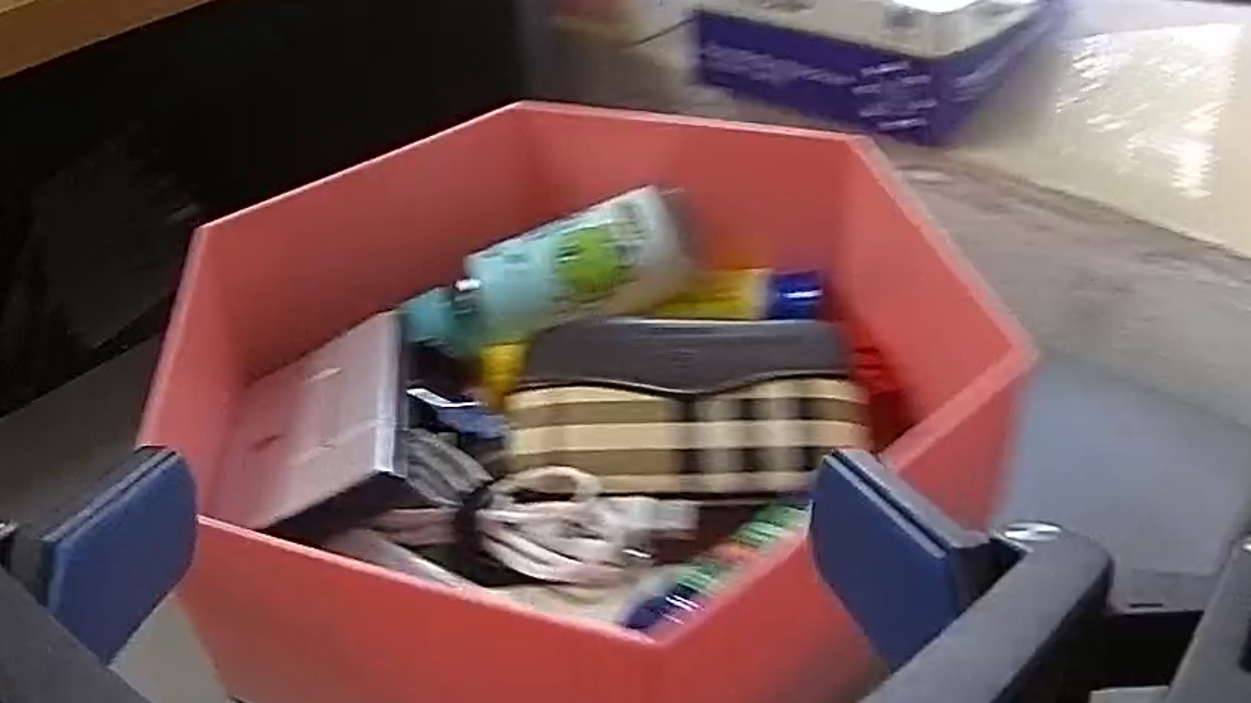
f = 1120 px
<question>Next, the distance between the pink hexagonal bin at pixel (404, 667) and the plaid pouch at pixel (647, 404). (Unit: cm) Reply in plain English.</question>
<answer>The actual distance between the pink hexagonal bin at pixel (404, 667) and the plaid pouch at pixel (647, 404) is close to 11.5 cm.</answer>
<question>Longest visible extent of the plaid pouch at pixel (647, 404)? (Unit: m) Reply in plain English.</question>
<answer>From one end to the other, the plaid pouch at pixel (647, 404) is roughly 0.108 m.</answer>
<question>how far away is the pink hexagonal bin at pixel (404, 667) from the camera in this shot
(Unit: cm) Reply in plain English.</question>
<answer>From the lens, the pink hexagonal bin at pixel (404, 667) is about 24.5 cm away.</answer>
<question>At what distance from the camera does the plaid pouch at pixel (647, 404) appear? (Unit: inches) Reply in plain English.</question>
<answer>The plaid pouch at pixel (647, 404) sits 12.9 in from the camera.</answer>
